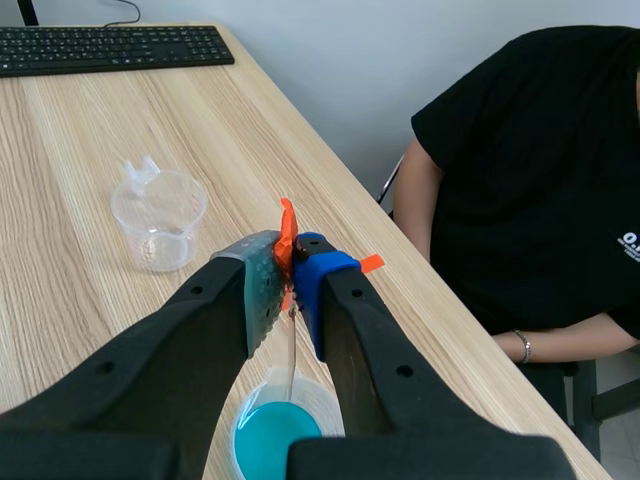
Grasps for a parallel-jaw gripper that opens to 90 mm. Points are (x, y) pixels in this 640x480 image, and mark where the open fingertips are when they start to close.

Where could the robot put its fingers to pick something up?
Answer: [[185, 224], [219, 227]]

